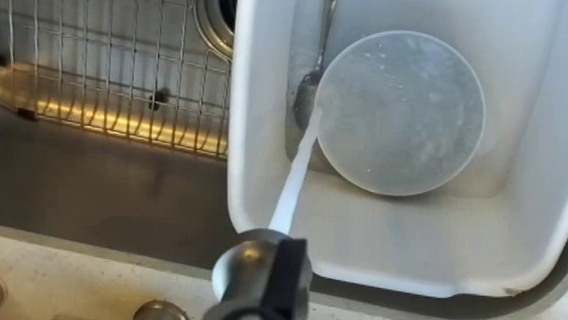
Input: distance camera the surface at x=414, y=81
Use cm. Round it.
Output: Roughly 60 cm from the viewpoint.
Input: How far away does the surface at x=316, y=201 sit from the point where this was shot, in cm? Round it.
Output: About 63 cm from the camera.
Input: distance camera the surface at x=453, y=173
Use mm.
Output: Estimated at 625 mm.
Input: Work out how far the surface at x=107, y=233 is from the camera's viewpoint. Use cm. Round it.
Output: 59 cm or so.
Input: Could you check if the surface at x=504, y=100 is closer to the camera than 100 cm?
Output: Yep.
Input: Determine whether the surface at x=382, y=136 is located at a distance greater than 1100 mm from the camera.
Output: Nope.
